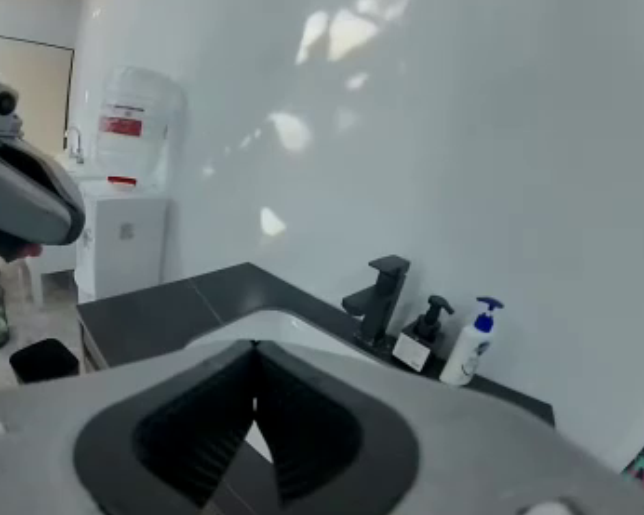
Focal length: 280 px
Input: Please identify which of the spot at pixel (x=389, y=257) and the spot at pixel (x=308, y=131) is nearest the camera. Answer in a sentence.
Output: The spot at pixel (x=389, y=257) is in front.
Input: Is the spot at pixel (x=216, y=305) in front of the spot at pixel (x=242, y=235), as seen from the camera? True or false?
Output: true
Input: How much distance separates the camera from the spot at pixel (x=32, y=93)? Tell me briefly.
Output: Roughly 143.8 centimeters.
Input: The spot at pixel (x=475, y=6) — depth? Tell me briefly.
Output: Close to 40.2 centimeters.
